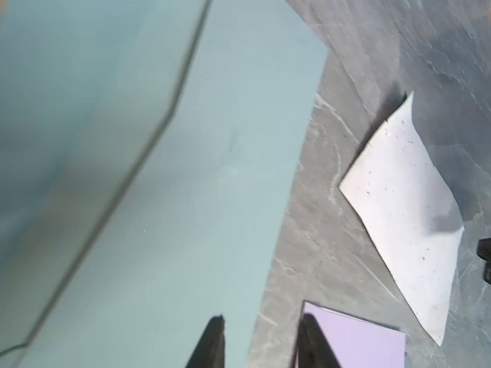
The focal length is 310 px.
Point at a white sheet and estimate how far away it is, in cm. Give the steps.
Pixel: (394, 187)
Opposite edges: (373, 135), (447, 316)
Apparent size = √((447 − 373)² + (316 − 135)²) = 196 px
Physical size ≈ 17.7 cm
Depth = focal length × physical size ÷ apparent size = 310 × 17.7 ÷ 196 = 28.0 cm
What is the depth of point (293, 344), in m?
0.176
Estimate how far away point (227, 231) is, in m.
0.159
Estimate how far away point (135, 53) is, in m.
0.142
